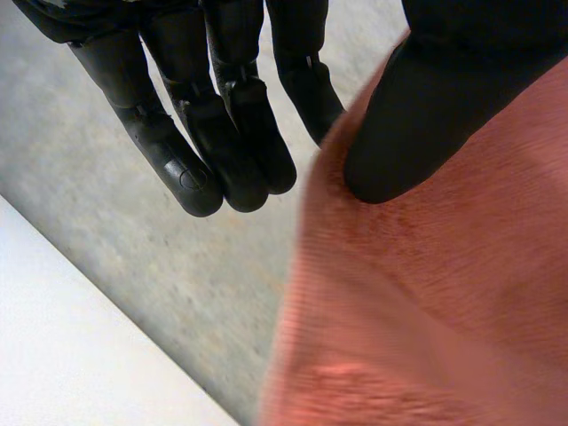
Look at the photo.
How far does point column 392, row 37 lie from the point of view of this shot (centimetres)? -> Roughly 57.5 centimetres from the viewpoint.
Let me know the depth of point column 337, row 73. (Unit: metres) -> Depth: 0.583 metres.
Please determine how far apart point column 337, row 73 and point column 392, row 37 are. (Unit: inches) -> Somewhere around 4.2 inches.
